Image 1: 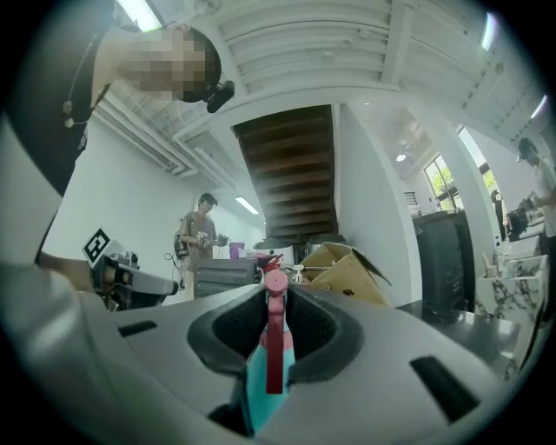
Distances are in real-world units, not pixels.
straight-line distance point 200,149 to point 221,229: 1.9 metres
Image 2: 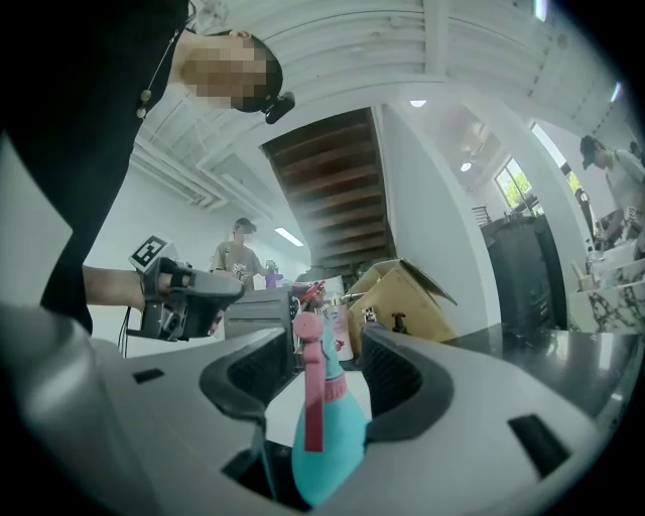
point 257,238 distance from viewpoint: 3.1 metres
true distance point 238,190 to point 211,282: 2.3 metres
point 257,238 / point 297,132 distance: 2.3 metres
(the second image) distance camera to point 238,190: 1.9 metres
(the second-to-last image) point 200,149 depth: 1.5 metres
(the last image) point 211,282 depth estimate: 0.2 metres
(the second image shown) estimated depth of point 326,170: 1.7 metres
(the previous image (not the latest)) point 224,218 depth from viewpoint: 3.2 metres
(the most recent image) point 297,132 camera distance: 1.4 metres
